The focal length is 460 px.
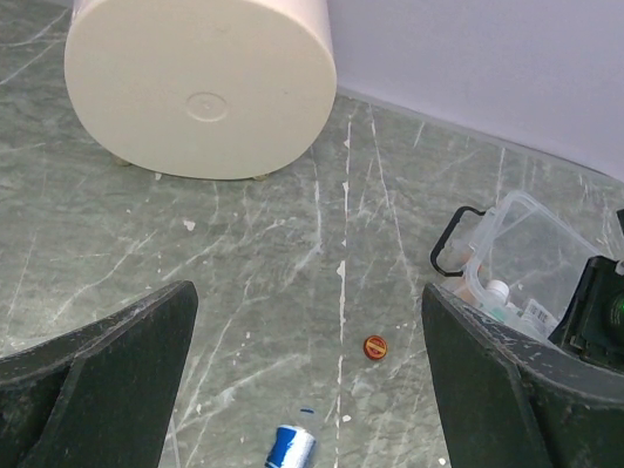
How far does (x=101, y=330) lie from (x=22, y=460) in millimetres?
37

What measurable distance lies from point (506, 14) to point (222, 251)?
45.8 centimetres

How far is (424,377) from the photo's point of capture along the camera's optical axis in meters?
0.50

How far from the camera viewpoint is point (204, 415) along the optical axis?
16.41 inches

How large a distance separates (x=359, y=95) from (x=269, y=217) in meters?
0.27

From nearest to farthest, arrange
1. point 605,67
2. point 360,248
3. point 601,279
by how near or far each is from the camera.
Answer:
point 601,279, point 360,248, point 605,67

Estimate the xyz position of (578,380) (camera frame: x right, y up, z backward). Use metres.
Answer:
(0.045, -0.025, -0.075)

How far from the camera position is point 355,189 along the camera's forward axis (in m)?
0.60

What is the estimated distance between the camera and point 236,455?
40.9cm

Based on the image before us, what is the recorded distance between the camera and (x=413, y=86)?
686 mm

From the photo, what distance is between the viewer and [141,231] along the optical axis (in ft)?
1.58

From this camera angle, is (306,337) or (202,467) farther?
(306,337)

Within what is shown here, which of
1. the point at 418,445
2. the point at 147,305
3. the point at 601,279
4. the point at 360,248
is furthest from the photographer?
the point at 360,248

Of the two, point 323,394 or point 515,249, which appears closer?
point 323,394

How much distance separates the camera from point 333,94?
1.358ft

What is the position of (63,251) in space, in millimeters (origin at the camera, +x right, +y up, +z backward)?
(-239, -17, -447)

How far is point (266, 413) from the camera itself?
0.43m

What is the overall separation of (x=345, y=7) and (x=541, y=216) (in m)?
0.35

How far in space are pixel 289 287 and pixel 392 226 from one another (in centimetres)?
17.0

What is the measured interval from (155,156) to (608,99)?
651 millimetres

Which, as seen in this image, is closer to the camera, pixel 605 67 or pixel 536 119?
pixel 605 67

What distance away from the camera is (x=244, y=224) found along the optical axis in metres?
0.52

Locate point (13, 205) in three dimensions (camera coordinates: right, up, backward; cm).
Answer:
(-29.1, 2.7, -45.2)
